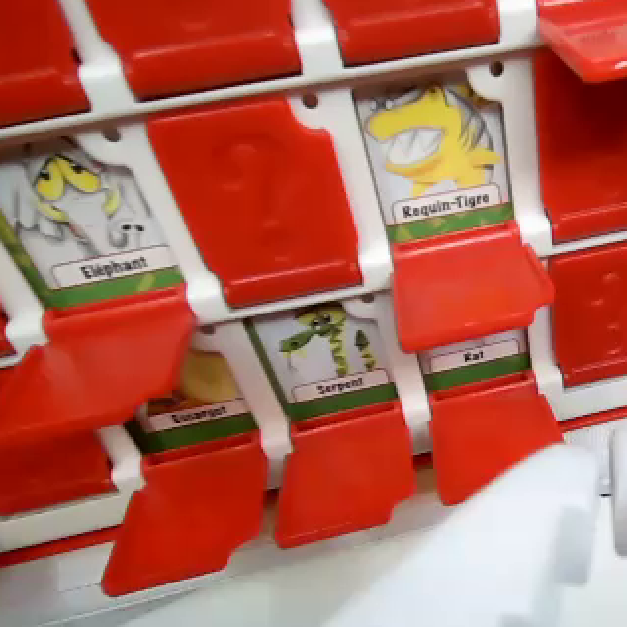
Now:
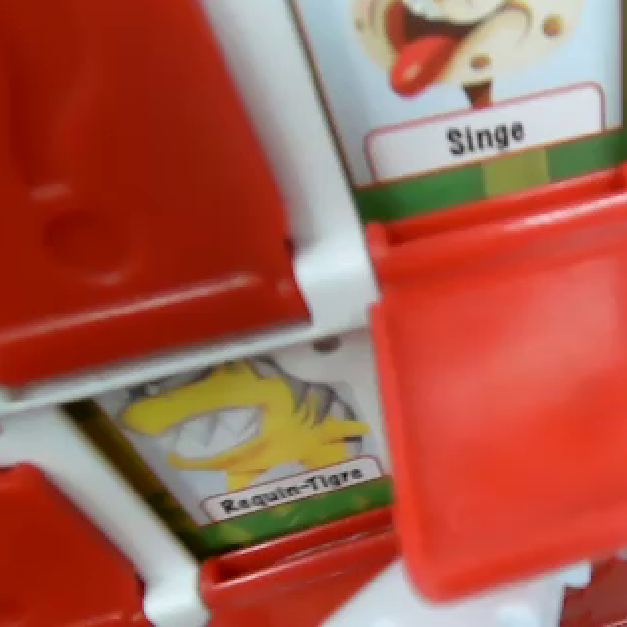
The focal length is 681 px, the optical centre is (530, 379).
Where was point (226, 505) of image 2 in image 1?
[406, 209]
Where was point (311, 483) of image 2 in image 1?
[457, 201]
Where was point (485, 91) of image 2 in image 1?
out of view
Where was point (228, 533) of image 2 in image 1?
[402, 234]
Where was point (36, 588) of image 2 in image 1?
[305, 231]
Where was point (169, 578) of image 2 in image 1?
[375, 245]
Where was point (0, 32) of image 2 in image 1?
out of view
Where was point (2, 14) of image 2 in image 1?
out of view
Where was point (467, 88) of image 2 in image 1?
out of view
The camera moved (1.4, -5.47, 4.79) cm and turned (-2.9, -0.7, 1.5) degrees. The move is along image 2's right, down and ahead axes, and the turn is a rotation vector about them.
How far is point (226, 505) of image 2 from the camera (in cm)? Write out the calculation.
Match in image 1: (406, 209)
Lens distortion: small
With the camera's turn undone = (406, 209) rotated by (2.9, 0.7, -1.5) degrees = (408, 176)
Shift in y = 176 - 505 = -329 px
Pixels from centre = 176 - 379 = -203 px
Depth = (focal length * move down - pixels from centre * move ahead) / shift = (681 * (-5.47) - (-203) * 4.79) / (-329) = (-3725.07 - (-972.37)) / (-329) = -2752.7 / (-329) = 8.4 cm
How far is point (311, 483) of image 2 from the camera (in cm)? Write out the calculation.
Match in image 1: (457, 201)
Lens distortion: small
With the camera's turn undone = (457, 201) rotated by (2.9, 0.7, -1.5) degrees = (459, 166)
Shift in y = 166 - 483 = -317 px
Pixels from centre = 166 - 379 = -213 px
Depth = (focal length * move down - pixels from centre * move ahead) / shift = (681 * (-5.47) - (-213) * 4.79) / (-317) = (-3725.07 - (-1020.27)) / (-317) = -2704.8 / (-317) = 8.5 cm
